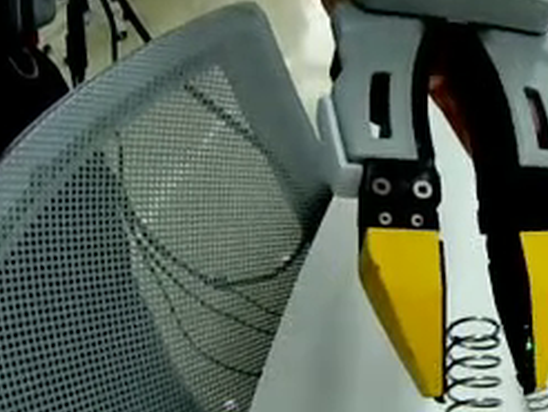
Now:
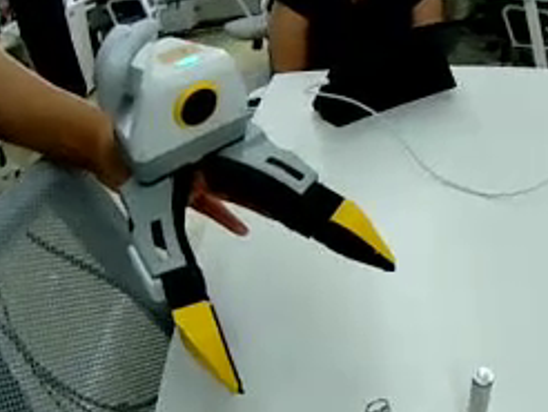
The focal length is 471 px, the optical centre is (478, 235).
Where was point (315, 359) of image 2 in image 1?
[472, 300]
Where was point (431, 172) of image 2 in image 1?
out of view
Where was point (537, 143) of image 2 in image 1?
out of view
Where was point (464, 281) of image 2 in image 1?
out of view
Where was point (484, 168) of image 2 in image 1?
out of view
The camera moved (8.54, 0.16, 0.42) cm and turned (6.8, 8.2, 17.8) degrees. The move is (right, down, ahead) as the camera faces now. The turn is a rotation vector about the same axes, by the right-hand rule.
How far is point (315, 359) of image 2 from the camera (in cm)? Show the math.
Match in image 1: (472, 300)
Lens distortion: too large to triangulate
Estimated depth ≈ 30.7 cm
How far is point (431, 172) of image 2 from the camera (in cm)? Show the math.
Match in image 1: out of view, so can't triangulate
Estimated depth ≈ 51.0 cm
